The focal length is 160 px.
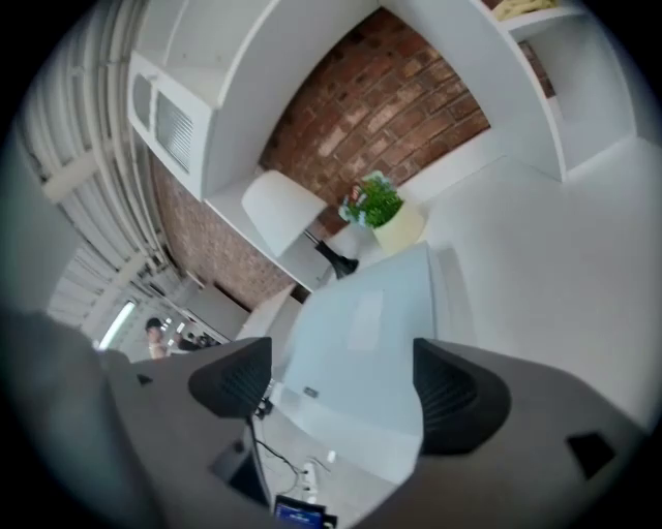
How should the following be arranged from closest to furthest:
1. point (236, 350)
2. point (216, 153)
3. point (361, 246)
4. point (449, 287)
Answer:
point (236, 350) → point (449, 287) → point (216, 153) → point (361, 246)

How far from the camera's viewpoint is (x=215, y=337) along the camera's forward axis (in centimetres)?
169.6

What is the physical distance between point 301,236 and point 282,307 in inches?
24.05

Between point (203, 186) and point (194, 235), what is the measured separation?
4.440 ft

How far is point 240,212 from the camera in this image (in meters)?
0.459

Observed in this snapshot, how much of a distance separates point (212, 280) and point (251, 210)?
228.4 cm

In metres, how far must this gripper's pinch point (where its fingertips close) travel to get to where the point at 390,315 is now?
0.110

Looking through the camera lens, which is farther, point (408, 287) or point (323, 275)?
point (323, 275)

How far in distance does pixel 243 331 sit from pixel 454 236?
6.367 feet

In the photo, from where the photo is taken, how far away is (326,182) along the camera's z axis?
0.563 meters

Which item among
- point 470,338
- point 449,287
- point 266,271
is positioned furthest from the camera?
point 266,271

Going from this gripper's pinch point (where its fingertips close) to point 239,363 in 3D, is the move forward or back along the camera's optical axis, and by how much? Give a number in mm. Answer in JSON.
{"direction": "back", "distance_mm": 56}

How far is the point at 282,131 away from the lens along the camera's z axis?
0.456 m

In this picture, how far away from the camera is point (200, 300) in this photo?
66.83 inches

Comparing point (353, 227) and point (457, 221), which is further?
point (353, 227)

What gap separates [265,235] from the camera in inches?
15.58

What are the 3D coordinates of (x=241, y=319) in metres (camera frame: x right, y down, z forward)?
(-1.377, 0.802, 1.961)

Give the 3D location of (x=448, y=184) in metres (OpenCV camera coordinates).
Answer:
(0.309, -0.223, 0.358)

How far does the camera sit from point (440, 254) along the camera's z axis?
0.866ft

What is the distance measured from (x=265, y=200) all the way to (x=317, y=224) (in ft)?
1.192

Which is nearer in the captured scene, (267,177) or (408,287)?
(408,287)

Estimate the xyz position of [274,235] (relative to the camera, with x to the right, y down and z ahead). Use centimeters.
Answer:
(-15.9, -7.2, 37.3)

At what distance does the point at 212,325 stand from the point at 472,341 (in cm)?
248.8

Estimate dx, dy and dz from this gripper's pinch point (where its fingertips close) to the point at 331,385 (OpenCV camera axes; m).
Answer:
(-0.002, 0.109, 0.070)

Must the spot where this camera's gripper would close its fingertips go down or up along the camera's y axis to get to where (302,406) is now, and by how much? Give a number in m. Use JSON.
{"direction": "down", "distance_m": 0.244}

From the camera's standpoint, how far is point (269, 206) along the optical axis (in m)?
0.346

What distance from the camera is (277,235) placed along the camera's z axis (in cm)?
36.9
